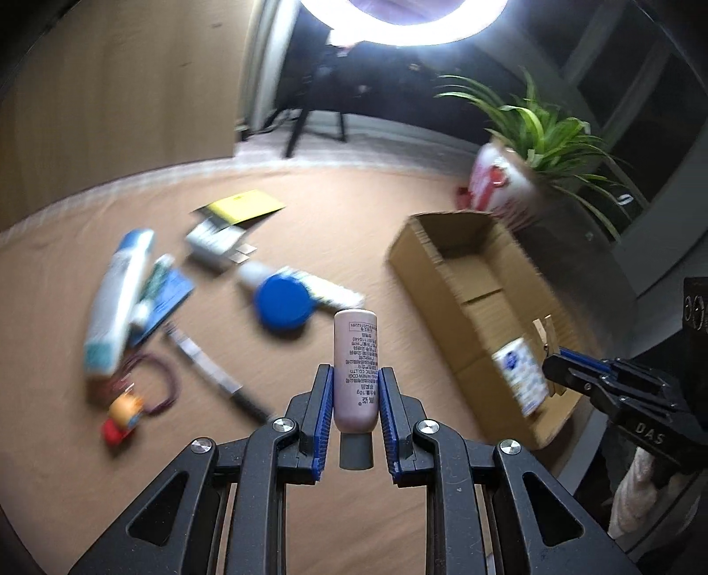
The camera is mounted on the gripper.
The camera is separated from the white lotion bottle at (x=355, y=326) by 0.12 m.
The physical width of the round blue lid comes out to 0.05 m.
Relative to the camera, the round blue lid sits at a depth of 0.22 m.
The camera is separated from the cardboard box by 0.33 m.
